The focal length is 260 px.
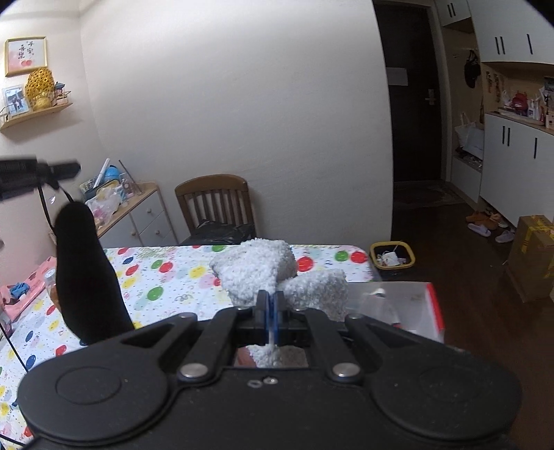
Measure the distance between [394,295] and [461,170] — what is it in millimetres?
2616

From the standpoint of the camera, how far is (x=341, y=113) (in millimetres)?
1056

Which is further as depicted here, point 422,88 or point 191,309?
point 422,88

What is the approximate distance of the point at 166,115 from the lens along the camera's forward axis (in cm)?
115.3

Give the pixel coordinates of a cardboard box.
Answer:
(533, 256)

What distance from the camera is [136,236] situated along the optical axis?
1.162 m

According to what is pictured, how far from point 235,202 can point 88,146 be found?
968 mm

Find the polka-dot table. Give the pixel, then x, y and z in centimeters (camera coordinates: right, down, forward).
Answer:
[163, 277], at (-28.1, 10.6, 62.3)

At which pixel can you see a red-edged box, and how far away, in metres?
(416, 305), 0.333 metres

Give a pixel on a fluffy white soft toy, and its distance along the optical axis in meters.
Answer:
(256, 270), 0.153 meters

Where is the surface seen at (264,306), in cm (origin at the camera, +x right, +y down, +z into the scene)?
(-0.3, 3.1, 11.4)

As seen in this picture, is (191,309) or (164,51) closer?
(191,309)

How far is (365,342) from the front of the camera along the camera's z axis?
7.2cm

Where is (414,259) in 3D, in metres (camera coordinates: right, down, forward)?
(0.726, 0.116, 1.169)

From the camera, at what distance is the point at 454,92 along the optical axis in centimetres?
187.1

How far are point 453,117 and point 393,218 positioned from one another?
141.5 cm

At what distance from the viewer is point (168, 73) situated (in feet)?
3.395

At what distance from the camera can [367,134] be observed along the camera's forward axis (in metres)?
1.087

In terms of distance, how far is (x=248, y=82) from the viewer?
103.8 cm

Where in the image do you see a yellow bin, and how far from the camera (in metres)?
(391, 260), 1.239 metres

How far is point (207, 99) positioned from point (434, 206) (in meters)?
2.165

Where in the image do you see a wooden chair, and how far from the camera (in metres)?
(215, 208), 1.381 metres

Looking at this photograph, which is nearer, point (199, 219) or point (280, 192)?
point (280, 192)
